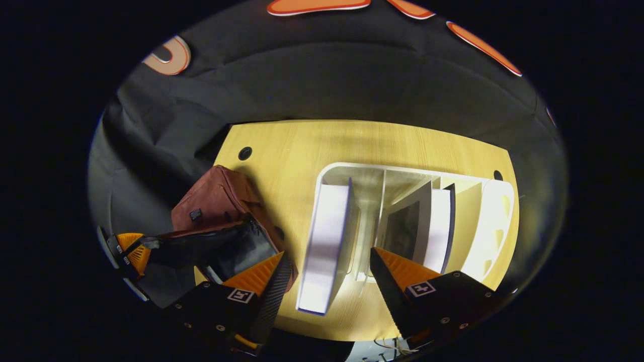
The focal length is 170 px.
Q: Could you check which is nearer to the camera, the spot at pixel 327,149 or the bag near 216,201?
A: bag near 216,201
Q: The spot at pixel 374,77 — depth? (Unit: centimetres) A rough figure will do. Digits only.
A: 22
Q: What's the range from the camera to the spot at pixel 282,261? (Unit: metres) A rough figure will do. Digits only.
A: 0.13
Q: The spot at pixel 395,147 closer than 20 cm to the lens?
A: No.
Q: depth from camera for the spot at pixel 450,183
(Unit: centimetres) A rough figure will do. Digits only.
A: 20
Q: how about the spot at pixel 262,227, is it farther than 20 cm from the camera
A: Yes.
